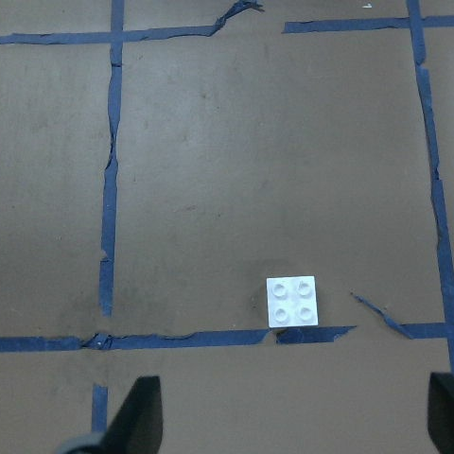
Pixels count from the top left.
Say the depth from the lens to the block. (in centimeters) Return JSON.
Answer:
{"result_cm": 28.2}
